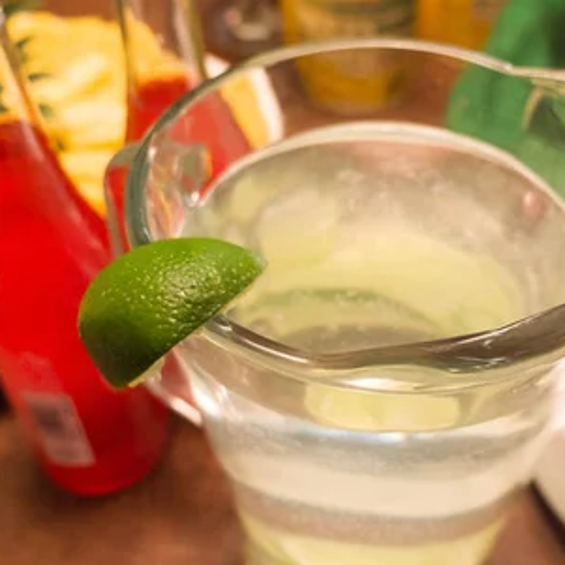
<question>How far is the green napkin at pixel (550, 47) located from the glass pitcher at pixel (400, 310) (cm)?</question>
<answer>Estimated: 33.1 centimetres.</answer>
<question>Estimate the camera's range to the lime wedge on rim. Answer in cm.</question>
<answer>47.8 centimetres.</answer>
<question>What is the distance between the camera and the surface at (233, 278) (cm)?</question>
<answer>48.7 centimetres, roughly.</answer>
